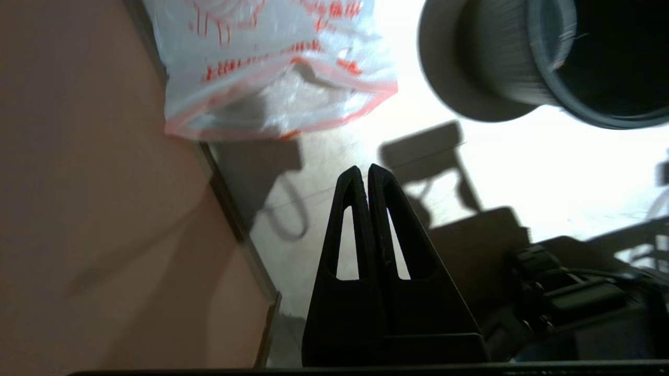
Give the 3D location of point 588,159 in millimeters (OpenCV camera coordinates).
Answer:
(488, -60, 641)

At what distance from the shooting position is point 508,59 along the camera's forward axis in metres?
0.40

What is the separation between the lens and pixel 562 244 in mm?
688

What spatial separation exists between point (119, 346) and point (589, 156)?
0.79 metres

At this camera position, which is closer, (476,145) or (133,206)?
(133,206)

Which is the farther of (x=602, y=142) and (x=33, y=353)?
(x=602, y=142)

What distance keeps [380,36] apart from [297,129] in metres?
0.21

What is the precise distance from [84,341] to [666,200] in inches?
37.28

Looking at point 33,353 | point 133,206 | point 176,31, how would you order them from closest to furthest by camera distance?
point 33,353, point 133,206, point 176,31

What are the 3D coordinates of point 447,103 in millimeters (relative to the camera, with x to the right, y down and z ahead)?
(208, -158, 614)

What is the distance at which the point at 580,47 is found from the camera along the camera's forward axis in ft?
1.81

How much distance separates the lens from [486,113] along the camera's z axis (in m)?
0.62

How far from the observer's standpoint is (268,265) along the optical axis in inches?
27.69

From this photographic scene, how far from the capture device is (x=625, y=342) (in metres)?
0.44

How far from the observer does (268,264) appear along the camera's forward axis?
70.3 centimetres

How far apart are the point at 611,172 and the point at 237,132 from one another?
719mm

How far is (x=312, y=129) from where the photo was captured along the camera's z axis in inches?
24.46

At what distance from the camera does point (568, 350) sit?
1.479 feet

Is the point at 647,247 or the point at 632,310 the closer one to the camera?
the point at 632,310

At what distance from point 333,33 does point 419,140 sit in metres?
0.24

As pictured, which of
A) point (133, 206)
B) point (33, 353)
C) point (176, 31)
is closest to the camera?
point (33, 353)

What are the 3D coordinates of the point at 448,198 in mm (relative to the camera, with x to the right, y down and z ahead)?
(226, 15, 663)

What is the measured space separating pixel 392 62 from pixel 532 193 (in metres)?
0.37
